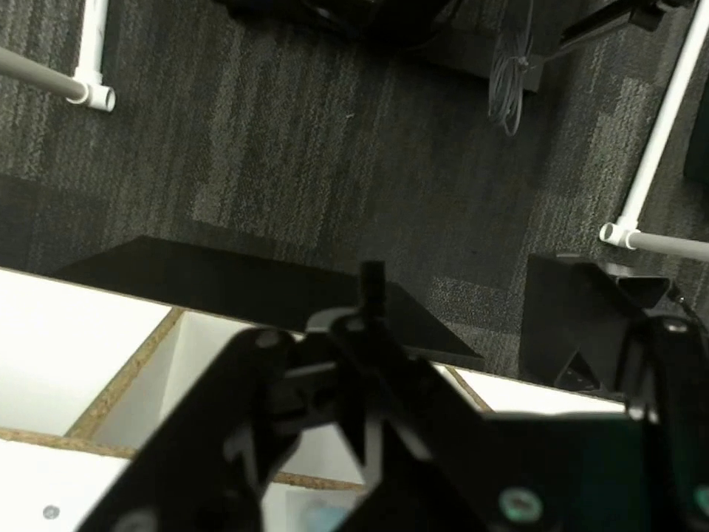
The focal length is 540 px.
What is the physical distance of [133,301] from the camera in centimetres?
54.8

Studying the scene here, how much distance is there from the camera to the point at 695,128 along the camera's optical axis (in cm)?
112.6

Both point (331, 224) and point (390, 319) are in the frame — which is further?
point (331, 224)

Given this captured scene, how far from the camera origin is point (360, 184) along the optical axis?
106.0cm

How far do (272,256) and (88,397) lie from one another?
54.4cm

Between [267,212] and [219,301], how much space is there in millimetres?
430

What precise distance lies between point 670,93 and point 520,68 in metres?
0.622

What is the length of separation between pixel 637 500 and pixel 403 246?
1.019m

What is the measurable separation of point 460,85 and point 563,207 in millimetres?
335

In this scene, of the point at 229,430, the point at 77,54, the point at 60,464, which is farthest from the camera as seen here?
the point at 77,54

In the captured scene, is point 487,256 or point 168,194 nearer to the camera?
point 168,194

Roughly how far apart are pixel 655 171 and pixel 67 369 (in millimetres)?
1143

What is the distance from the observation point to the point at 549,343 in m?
1.038

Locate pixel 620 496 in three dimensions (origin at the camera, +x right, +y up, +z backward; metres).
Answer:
(0.038, -0.033, -0.076)

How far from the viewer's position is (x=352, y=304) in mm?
817

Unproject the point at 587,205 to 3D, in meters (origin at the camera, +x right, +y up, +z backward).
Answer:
(0.495, 0.128, -1.129)

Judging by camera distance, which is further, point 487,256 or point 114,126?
point 487,256

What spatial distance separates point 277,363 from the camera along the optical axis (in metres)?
0.109

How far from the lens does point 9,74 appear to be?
73.4 cm

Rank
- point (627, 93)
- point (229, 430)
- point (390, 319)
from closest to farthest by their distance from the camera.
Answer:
point (229, 430)
point (390, 319)
point (627, 93)

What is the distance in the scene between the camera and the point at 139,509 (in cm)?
7.5

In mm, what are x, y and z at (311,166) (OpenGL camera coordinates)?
(-82, 190, -1043)

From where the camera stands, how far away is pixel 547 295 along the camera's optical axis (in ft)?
3.444
